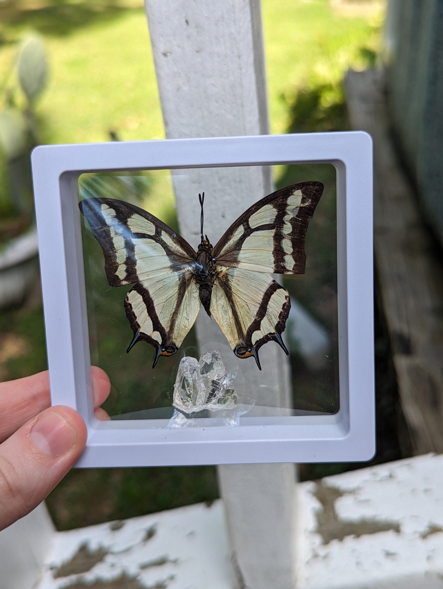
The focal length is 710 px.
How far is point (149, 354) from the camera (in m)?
0.240
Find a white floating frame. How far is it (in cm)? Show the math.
Location: (210, 440)
Endpoints: (34, 183), (373, 414)
Size in pixels = sqrt((373 - 34)^2 + (414 - 183)^2) = 410 px
Actual size ≈ 13.3 cm
Distance = focal length * actual size / size in pixels = 710 * 13.3 / 410 = 23.0 cm
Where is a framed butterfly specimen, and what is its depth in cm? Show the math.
Location: (208, 287)
Endpoints: (36, 207), (373, 371)
Size in pixels = sqrt((373 - 36)^2 + (371 - 207)^2) = 375 px
Actual size ≈ 12.2 cm
Distance = focal length * actual size / size in pixels = 710 * 12.2 / 375 = 23.1 cm
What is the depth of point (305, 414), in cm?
23.9
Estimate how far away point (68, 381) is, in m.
0.233
